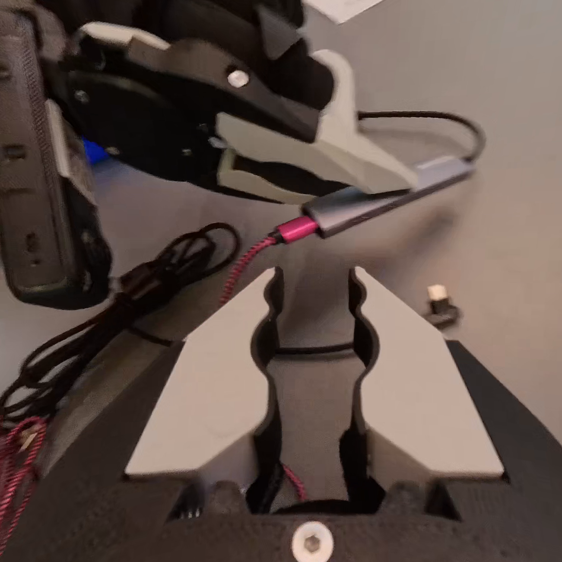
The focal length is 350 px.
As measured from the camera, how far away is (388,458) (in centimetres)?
6.4

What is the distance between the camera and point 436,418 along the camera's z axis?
0.07m

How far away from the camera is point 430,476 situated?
0.188 feet

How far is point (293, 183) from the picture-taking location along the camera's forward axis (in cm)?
19.6

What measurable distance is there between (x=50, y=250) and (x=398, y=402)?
0.13m

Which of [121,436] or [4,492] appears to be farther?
[4,492]

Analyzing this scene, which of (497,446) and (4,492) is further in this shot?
(4,492)

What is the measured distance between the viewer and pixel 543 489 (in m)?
0.05

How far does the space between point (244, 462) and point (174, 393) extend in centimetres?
2.3

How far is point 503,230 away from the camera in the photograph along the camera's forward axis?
19.7 cm

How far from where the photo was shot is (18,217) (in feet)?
0.46

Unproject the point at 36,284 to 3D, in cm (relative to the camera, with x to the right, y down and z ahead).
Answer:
(-8.6, 0.3, 13.6)

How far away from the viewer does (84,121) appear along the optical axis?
171 millimetres

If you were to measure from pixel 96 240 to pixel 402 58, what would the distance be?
31.4cm

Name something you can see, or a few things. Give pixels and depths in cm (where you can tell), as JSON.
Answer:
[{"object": "bundled black cable", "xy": [118, 306]}, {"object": "grey bench", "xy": [554, 77], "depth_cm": 24.9}]

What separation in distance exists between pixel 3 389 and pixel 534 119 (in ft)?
1.37

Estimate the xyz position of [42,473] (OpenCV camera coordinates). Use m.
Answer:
(-0.138, 0.115, 0.214)
